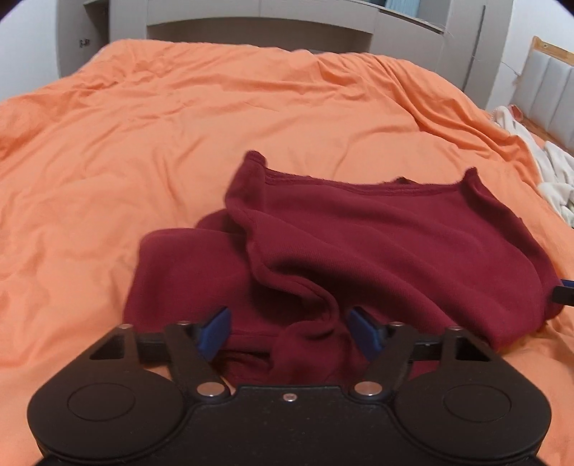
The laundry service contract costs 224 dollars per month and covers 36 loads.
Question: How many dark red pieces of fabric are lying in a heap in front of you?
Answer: There is one dark red piece of fabric.

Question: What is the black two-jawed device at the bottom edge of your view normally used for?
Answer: It is normally used for gripping and picking up objects.

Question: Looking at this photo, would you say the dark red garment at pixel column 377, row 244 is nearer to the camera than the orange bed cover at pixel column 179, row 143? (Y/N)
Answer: Y.

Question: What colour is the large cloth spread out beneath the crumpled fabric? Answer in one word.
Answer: Orange

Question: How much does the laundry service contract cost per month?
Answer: The laundry service contract costs 224 dollars per month.

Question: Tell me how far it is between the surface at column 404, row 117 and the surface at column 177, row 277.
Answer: 67.2 centimetres.

